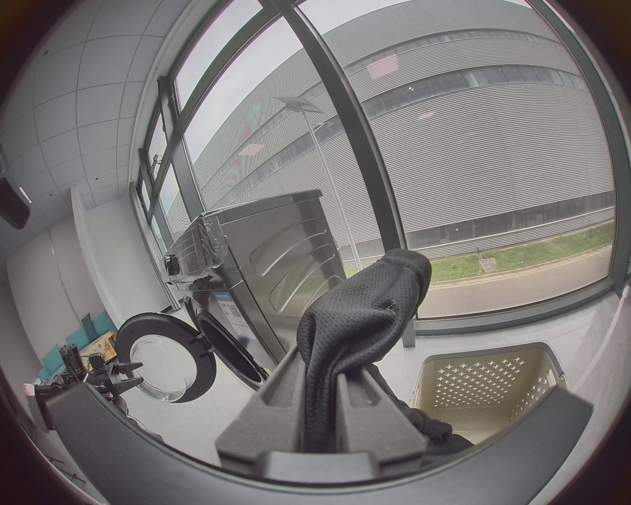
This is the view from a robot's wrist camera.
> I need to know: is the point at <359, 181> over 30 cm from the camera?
Yes.
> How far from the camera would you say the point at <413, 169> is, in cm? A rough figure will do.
59 cm.
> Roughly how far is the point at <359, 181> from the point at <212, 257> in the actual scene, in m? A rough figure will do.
0.66 m.
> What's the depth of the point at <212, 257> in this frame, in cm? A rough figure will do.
24 cm.
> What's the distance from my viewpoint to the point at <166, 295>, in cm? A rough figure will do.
292 cm.
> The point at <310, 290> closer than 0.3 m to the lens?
No.
